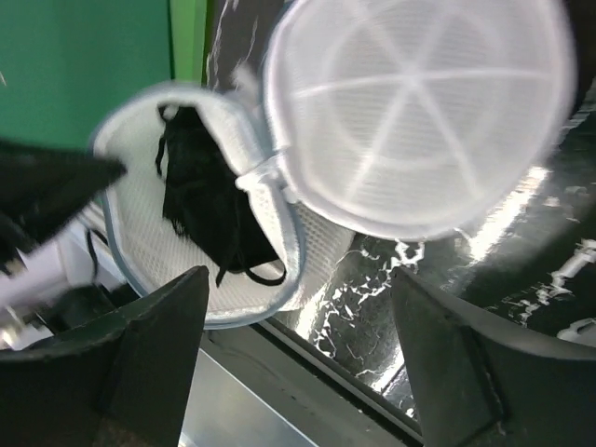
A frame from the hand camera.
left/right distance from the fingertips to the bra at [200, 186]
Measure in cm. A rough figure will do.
Left by 7 cm.
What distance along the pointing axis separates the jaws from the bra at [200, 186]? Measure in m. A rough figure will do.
0.12 m.
